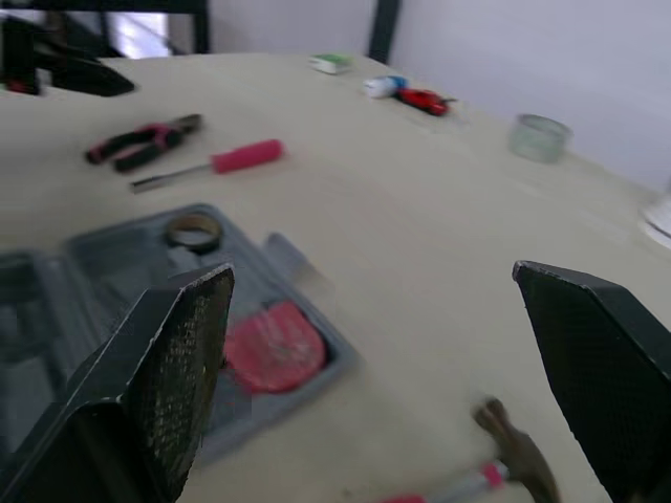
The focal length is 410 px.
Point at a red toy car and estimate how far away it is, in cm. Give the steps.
Pixel: (424, 102)
Edges: (401, 90), (447, 110)
Size in the image = √((447 − 401)² + (110 − 90)²) = 50 px
True size ≈ 8.4 cm
Distance = focal length × true size ÷ size in the image = 410 × 8.4 ÷ 50 = 68.9 cm
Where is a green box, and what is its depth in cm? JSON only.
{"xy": [337, 63], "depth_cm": 74.8}
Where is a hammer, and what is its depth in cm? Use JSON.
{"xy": [514, 450], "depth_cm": 22.8}
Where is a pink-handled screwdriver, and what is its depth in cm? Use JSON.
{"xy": [214, 159], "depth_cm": 41.6}
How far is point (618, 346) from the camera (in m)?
0.065
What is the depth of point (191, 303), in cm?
7.5
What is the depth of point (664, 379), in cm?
5.7
